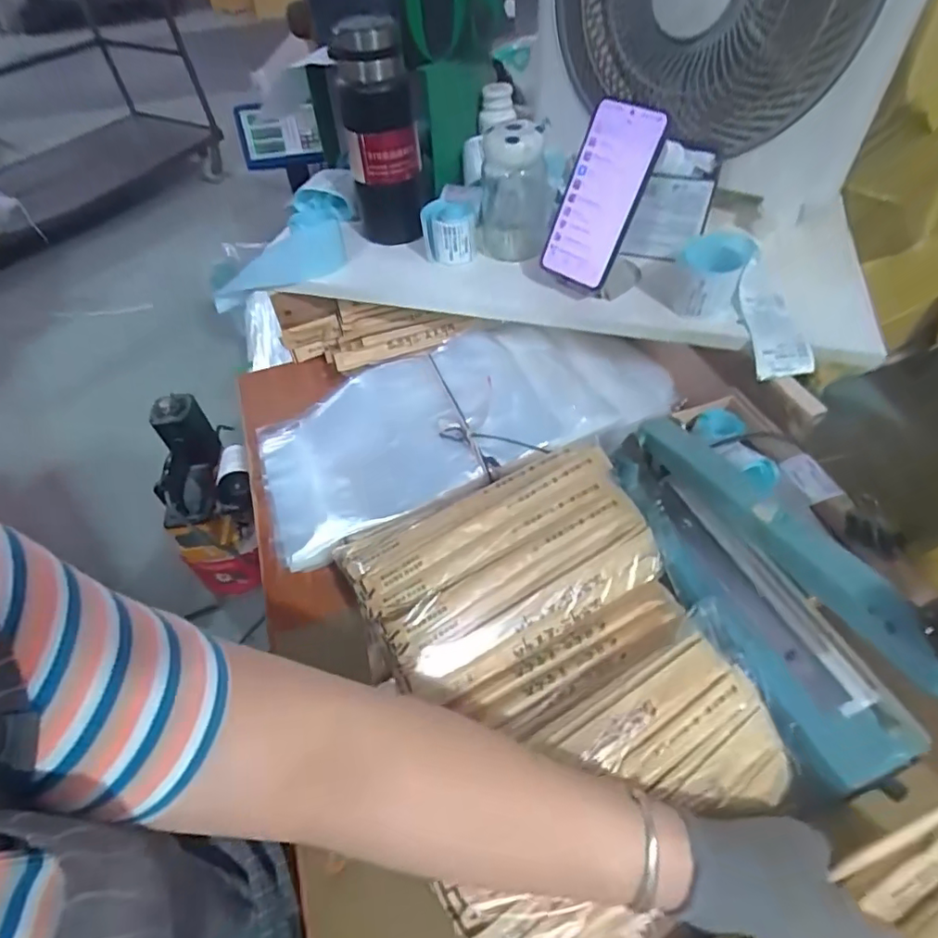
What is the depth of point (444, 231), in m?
0.62
